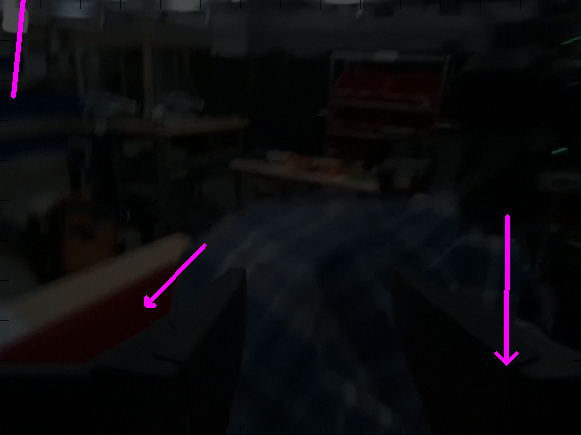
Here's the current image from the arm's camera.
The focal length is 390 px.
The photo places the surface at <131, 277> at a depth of 4 ft.
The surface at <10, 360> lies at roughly 2 ft from the camera.
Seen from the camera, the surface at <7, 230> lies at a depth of 11 ft.
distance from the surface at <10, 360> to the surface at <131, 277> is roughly 2 ft
